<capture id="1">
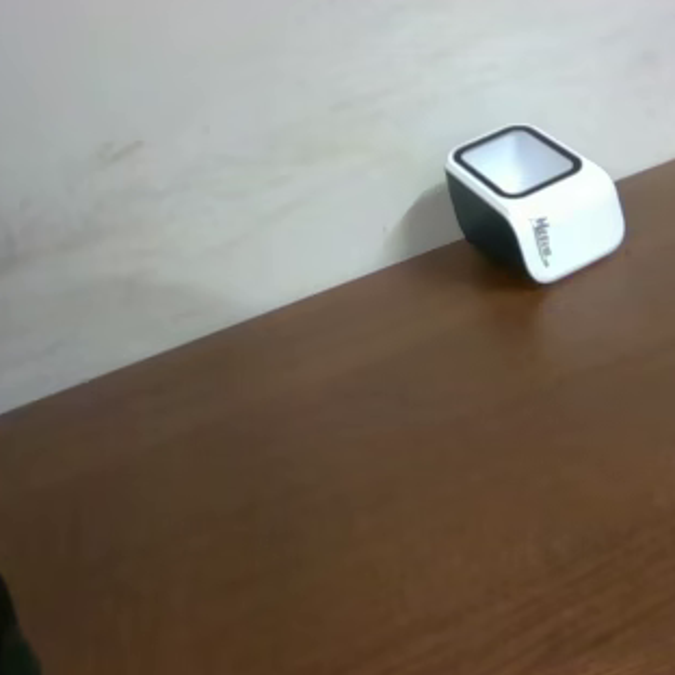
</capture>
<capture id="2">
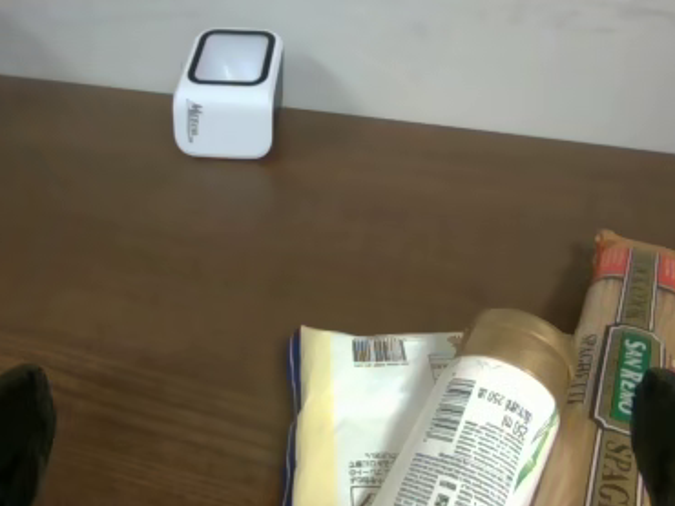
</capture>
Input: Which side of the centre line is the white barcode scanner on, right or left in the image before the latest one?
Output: right
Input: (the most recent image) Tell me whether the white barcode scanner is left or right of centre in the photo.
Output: left
